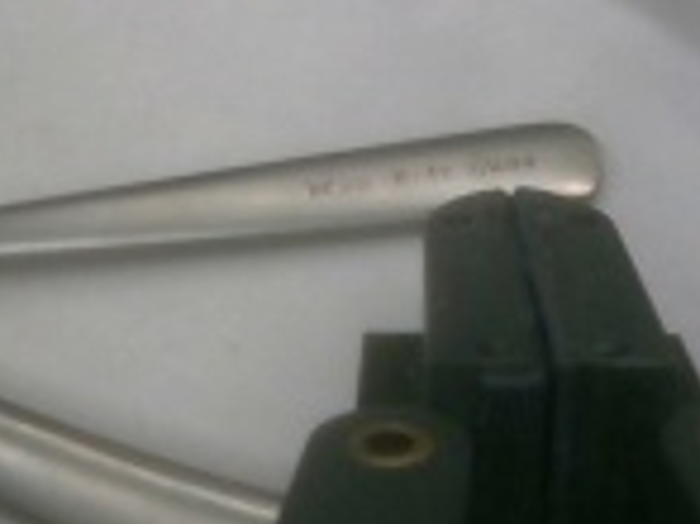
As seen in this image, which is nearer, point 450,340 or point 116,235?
point 450,340

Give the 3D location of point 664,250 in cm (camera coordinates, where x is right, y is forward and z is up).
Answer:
(4.0, 12.9, 0.2)

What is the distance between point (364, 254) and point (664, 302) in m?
0.038

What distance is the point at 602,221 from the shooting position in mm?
92

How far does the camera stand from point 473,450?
75mm

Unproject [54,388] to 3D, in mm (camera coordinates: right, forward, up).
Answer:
(-36, 132, -15)

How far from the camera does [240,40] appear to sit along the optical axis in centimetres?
15.2

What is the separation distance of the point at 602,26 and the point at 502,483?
3.48 inches

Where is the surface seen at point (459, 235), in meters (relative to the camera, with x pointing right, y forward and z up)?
(0.010, 0.091, 0.002)

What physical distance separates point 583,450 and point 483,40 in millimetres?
85

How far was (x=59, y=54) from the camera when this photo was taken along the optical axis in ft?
0.508

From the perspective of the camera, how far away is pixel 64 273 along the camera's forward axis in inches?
5.44

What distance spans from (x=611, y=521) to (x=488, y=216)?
0.030m

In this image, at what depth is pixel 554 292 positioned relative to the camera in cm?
8.2

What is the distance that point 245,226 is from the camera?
137 millimetres

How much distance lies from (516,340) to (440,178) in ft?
0.200

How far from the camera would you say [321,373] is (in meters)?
0.128

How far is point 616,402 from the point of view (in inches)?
2.90
